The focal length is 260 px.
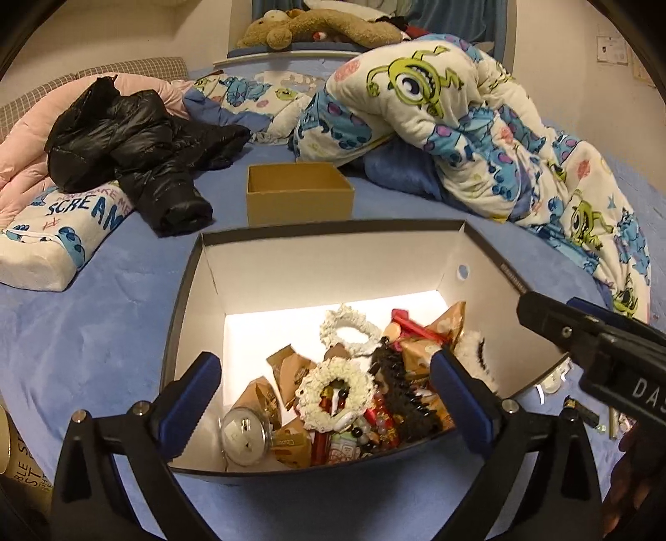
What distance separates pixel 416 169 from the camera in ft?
1.94

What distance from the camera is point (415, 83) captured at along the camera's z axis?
1.373 ft

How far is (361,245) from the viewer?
0.893 feet

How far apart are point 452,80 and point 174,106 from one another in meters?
1.08

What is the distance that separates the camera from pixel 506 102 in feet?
1.68

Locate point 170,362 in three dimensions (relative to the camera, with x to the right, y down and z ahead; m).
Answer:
(-0.094, 0.051, 0.128)

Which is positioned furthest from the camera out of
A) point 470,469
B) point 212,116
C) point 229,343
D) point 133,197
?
point 212,116

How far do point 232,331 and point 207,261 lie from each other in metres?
0.09

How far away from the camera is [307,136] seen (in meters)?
0.64

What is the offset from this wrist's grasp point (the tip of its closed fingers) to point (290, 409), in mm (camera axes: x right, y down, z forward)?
(-32, 85, 80)

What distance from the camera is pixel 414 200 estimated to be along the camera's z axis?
0.61m

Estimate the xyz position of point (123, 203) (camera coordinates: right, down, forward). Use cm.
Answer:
(-49.7, -18.5, 46.2)

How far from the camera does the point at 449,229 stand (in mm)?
282

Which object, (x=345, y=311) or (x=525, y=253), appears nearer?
(x=345, y=311)

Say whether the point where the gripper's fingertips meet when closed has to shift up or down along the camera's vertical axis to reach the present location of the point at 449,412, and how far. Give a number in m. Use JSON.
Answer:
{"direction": "down", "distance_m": 0.019}

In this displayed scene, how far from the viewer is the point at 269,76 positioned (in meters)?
1.00

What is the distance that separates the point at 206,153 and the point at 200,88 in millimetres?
541

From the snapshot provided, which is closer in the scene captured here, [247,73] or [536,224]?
[536,224]

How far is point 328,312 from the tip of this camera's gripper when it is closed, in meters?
0.15

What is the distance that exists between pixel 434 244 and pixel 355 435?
23.1 centimetres

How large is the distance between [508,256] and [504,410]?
519 millimetres

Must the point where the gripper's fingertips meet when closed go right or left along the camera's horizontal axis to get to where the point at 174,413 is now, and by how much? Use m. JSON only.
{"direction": "left", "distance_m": 0.049}

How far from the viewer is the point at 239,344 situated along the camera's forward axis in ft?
0.89

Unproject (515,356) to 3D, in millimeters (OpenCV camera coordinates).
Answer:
(200, 82, 207)

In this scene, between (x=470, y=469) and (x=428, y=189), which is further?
(x=428, y=189)

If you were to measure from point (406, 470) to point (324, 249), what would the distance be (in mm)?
235

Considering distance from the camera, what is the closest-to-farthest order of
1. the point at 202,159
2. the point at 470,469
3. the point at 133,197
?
the point at 470,469 < the point at 133,197 < the point at 202,159
